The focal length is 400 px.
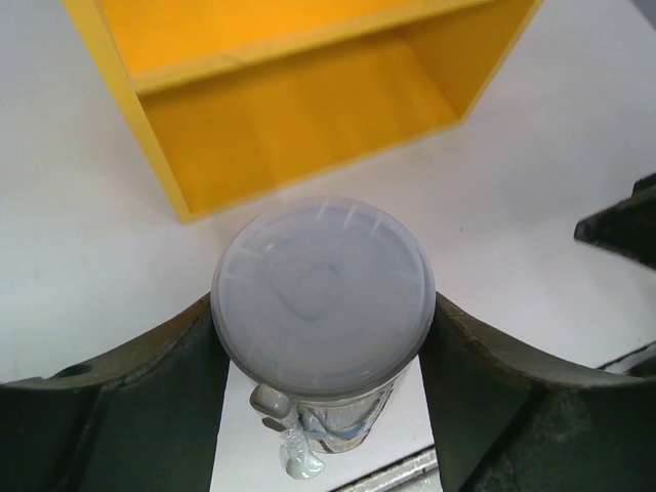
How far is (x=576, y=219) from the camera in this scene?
45.3 centimetres

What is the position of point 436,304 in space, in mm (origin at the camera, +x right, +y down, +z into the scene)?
(32, 17, 120)

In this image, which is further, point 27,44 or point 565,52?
point 565,52

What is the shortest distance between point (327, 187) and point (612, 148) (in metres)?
0.372

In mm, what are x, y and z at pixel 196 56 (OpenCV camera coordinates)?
(-79, -111, 232)

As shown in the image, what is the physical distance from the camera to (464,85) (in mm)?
440

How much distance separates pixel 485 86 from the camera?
0.422m

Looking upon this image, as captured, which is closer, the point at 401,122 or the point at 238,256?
the point at 238,256

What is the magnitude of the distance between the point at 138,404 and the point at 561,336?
16.78 inches

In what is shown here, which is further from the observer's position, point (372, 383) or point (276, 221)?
point (276, 221)

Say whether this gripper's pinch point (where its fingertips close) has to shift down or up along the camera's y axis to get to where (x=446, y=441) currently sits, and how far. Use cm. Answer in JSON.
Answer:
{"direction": "down", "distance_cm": 3.4}

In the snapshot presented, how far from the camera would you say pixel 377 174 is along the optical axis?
1.453ft

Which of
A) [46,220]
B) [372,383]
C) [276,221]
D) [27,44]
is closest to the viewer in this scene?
[372,383]

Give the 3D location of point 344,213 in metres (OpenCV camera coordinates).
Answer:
(0.004, -0.011, 0.128)

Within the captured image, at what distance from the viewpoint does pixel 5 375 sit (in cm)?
32.8

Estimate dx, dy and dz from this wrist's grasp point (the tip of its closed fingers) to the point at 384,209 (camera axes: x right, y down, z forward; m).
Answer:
(0.060, -0.058, 0.279)

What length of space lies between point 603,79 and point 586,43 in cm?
6.7

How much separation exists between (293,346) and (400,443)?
11.40 inches

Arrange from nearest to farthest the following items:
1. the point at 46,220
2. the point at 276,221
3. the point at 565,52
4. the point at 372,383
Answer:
1. the point at 372,383
2. the point at 276,221
3. the point at 46,220
4. the point at 565,52

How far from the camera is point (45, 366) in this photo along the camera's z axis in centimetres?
33.4

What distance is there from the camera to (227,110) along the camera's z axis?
438 mm

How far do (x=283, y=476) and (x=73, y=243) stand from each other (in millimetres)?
285

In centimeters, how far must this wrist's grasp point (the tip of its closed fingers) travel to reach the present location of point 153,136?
19.2

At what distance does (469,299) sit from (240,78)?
0.353 meters

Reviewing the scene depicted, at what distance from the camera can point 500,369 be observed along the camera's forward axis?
0.073 meters

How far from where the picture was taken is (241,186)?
1.329ft

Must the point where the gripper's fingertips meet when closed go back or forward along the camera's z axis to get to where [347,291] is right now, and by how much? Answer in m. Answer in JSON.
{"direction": "back", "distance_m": 0.036}
